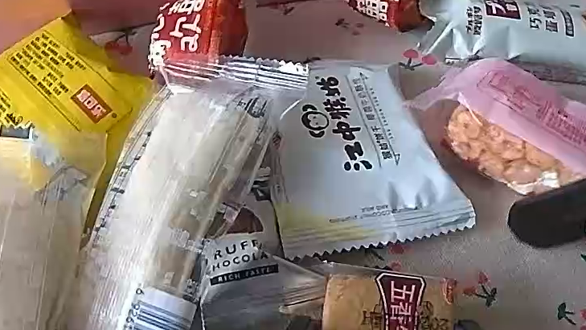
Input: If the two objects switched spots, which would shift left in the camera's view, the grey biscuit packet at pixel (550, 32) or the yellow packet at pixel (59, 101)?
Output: The grey biscuit packet
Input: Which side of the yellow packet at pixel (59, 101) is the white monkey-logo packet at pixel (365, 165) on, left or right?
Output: Right
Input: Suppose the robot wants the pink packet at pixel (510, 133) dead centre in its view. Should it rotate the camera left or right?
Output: Right
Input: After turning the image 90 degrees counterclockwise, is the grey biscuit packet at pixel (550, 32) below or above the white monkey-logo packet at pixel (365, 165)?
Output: Above
